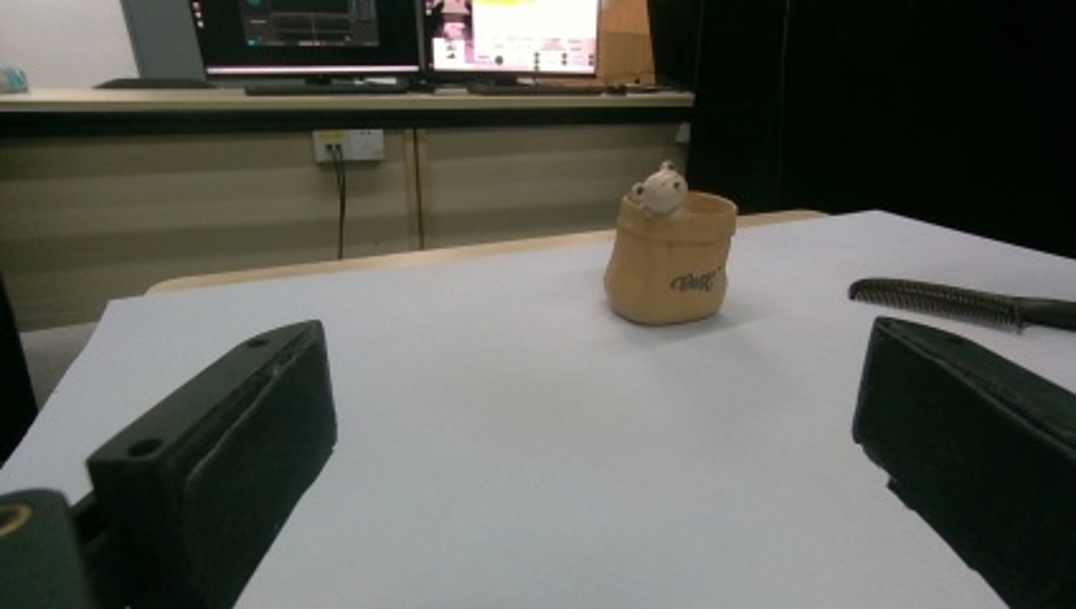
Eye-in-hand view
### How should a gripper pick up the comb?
Gently, by its handle

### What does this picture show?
Between two dark gripper fingers, a white-covered table holds a tan sack-shaped pot with a small pale animal figure at its rim and a dark comb, with computer monitors on a desk behind.

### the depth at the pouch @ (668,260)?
Estimated at 355 mm.

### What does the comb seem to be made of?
It seems to be made of dark plastic.

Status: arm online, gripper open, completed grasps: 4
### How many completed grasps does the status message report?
The status message reports 4 completed grasps.

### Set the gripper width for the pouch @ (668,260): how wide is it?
Something like 73 mm.

